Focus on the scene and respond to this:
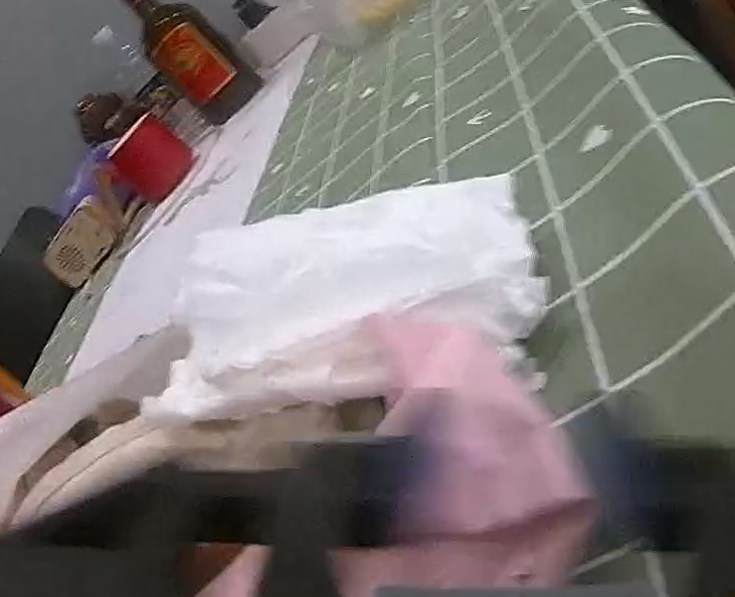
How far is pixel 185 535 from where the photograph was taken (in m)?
0.076

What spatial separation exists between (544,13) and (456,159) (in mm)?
113

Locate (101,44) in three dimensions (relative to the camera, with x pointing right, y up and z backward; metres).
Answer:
(-0.399, 0.353, -0.989)

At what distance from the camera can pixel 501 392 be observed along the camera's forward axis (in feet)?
0.396

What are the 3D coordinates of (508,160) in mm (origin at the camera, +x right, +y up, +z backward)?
(60, 60, -313)

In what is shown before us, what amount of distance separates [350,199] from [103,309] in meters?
0.437

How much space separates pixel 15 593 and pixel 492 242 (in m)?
0.185

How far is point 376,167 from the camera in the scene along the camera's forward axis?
1.393 feet

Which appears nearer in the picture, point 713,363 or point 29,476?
point 713,363

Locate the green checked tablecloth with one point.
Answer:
[629,178]

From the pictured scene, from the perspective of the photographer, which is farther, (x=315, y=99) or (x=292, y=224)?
(x=315, y=99)

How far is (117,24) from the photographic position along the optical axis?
3.461 feet

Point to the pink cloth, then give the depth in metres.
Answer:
[480, 436], 0.117 metres

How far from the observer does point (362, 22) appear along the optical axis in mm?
664

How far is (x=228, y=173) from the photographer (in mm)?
720

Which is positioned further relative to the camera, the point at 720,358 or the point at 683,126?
the point at 683,126

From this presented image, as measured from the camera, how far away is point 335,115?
57.0 cm

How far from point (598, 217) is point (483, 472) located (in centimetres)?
14.6

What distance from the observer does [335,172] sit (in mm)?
479
